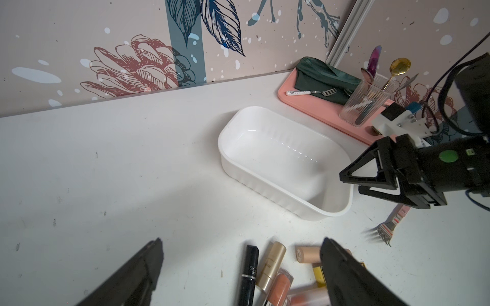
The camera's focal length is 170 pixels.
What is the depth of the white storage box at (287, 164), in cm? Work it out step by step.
Real size ≈ 17.1 cm
Edge pixels: (268, 198), (309, 128)
Size in the image = √((309 - 268)² + (198 - 128)²) = 81 px
Distance from the camera = focal length × real size / size in the image = 170 × 17.1 / 81 = 35.9 cm
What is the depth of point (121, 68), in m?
0.423
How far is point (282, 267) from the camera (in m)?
0.264
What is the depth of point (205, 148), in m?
0.371
